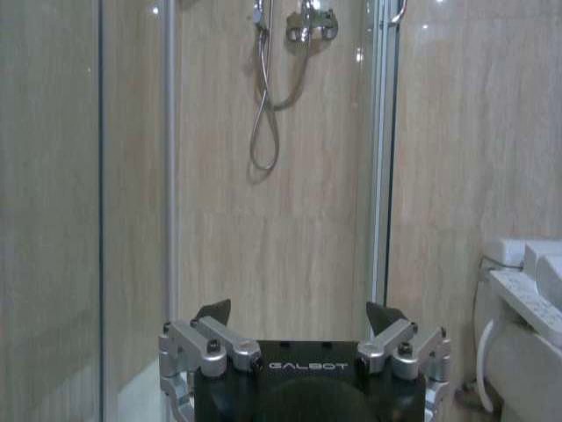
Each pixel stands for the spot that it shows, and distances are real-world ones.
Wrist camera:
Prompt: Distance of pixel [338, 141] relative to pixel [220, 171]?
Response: 51.1 cm

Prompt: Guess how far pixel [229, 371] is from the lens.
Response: 13.8 cm

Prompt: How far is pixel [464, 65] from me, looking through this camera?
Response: 109.9 cm

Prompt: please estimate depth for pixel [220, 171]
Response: 124.8 cm

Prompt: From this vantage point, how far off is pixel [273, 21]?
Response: 120.7 cm

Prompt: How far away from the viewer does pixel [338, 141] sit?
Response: 117.0 cm

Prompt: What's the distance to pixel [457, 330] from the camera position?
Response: 110.9 cm

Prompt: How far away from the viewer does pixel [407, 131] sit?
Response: 113.2 cm

